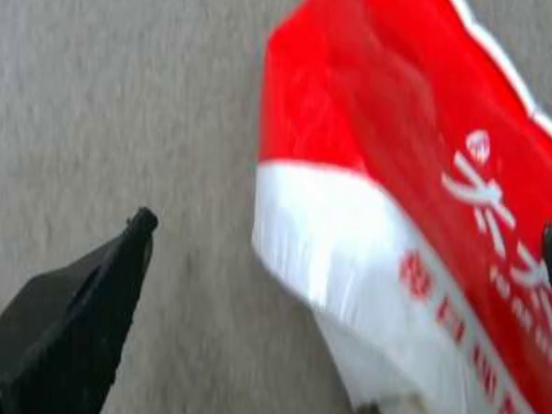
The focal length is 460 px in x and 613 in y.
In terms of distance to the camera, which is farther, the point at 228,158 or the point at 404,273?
the point at 228,158

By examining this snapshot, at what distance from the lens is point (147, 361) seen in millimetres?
138

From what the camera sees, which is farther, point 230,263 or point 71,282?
point 230,263

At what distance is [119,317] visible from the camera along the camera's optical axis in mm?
103

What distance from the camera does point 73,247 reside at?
0.144 meters

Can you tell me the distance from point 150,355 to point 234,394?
2.7cm

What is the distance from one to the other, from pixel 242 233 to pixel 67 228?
0.053 m

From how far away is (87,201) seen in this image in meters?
0.148

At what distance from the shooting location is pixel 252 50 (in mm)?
165

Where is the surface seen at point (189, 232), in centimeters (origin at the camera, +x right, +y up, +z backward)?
(-2.7, -0.6, -14.9)

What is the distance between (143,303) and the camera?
0.142 meters

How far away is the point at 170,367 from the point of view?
139 millimetres

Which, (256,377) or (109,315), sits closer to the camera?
(109,315)

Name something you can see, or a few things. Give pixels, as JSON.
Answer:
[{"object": "red-white wrapper", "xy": [436, 283]}]

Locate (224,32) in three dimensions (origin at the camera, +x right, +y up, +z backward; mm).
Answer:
(-18, 46, -166)

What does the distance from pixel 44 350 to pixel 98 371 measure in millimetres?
18

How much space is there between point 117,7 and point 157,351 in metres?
0.090

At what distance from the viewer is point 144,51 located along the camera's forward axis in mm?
162
